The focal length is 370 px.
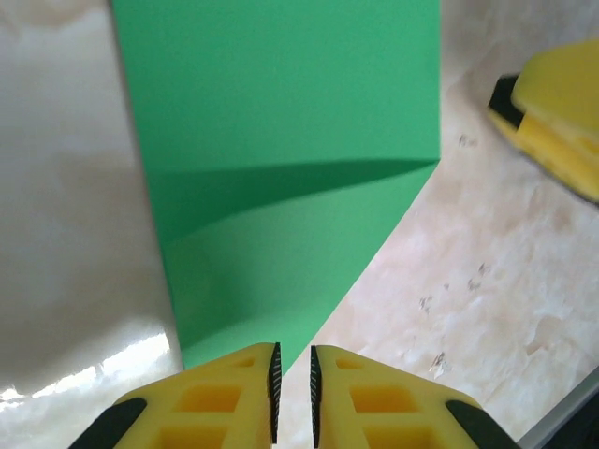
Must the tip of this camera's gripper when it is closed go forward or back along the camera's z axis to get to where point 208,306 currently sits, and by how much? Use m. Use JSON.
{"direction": "forward", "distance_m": 0.025}

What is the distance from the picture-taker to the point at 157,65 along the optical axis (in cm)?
10.0

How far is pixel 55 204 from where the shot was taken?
0.304ft

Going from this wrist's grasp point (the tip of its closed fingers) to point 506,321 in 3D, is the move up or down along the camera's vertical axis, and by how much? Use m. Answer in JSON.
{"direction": "down", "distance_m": 0.022}

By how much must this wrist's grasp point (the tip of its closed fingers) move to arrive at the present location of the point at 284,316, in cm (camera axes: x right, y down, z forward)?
(-0.4, -0.2, 4.1)

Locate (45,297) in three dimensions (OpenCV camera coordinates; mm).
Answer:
(-65, 18, 95)

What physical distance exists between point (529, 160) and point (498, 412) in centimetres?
16.1

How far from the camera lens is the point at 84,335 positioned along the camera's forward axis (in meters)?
0.101

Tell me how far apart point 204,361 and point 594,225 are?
0.289 metres

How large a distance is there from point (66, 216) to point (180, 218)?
2.9cm

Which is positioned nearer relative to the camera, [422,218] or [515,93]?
[515,93]

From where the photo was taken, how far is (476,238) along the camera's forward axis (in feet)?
0.623

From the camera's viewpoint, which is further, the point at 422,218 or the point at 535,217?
the point at 535,217

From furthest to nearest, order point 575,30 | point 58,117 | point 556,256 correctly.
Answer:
point 556,256
point 575,30
point 58,117

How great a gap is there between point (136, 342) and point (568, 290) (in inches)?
11.24

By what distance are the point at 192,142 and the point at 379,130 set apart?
0.074 metres

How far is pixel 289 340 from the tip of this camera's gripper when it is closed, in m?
0.045

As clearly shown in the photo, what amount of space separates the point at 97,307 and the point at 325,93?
0.099m

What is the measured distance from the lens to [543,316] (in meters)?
0.245

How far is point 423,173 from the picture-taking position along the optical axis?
0.161 meters

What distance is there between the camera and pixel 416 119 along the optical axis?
153 mm

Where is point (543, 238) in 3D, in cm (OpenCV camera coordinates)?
(15.6, 0.6, 22.7)

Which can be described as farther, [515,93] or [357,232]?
[357,232]

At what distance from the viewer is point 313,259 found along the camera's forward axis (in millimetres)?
137

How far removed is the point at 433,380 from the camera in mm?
192

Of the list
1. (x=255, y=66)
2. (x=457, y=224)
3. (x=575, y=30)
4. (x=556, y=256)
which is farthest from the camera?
(x=556, y=256)

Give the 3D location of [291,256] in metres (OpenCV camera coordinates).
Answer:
(-0.001, 0.010, 0.132)
